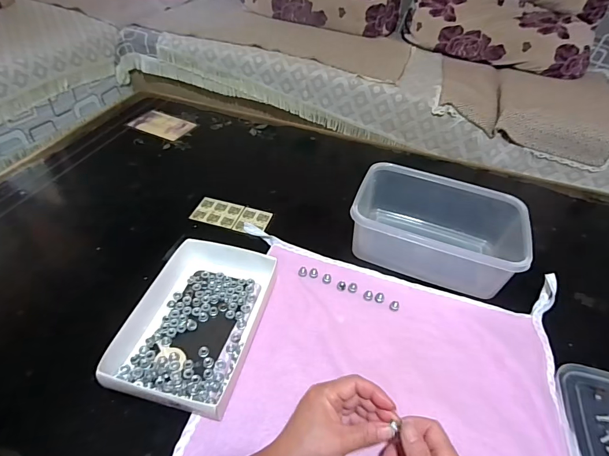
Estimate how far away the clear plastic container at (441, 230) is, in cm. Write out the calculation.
Opposite edges: (351, 206), (533, 257)
Actual size ≈ 29.0 cm
Size in the image = √((533 − 351)² + (257 − 206)²) = 189 px
Focal length ≈ 380 px
Depth = focal length × actual size / size in the image = 380 × 29.0 / 189 = 58.3 cm
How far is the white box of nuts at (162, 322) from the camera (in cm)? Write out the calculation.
Opposite edges: (218, 243), (157, 403)
Actual size ≈ 20.9 cm
Size in the image = √((218 − 157)² + (403 − 243)²) = 171 px
Depth = focal length × actual size / size in the image = 380 × 20.9 / 171 = 46.4 cm
